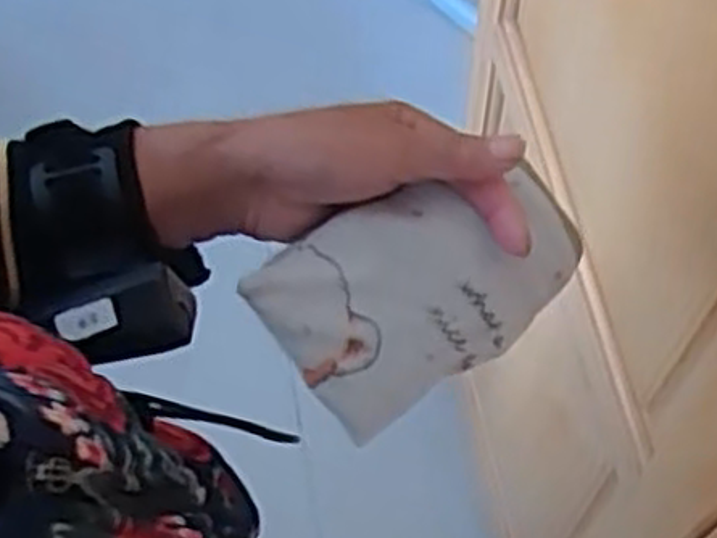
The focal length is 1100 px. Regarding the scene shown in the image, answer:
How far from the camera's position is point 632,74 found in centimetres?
144.5

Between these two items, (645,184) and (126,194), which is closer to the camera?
(126,194)

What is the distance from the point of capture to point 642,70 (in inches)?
56.90

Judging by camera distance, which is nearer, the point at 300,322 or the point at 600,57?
the point at 300,322

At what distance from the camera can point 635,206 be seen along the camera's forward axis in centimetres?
144.7

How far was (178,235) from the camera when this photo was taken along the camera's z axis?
472 mm

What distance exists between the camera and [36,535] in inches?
10.19

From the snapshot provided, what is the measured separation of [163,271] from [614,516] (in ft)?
1.50

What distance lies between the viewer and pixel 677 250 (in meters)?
1.42

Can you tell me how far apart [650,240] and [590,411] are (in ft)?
2.29

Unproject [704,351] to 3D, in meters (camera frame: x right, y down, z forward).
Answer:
(0.177, 0.042, 0.553)

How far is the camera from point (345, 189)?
18.26 inches

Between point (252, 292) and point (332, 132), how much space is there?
75 millimetres

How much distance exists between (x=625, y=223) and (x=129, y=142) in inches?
42.88

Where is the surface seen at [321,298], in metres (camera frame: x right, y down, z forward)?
(-0.016, 0.013, 0.468)

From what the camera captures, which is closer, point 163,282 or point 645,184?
point 163,282

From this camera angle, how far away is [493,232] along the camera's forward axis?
18.91 inches

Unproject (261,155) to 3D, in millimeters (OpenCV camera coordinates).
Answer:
(-40, -47, 458)

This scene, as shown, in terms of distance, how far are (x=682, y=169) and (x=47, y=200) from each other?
110.9 cm

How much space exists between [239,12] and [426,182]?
1.54 metres

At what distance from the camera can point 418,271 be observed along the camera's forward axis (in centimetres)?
47.5
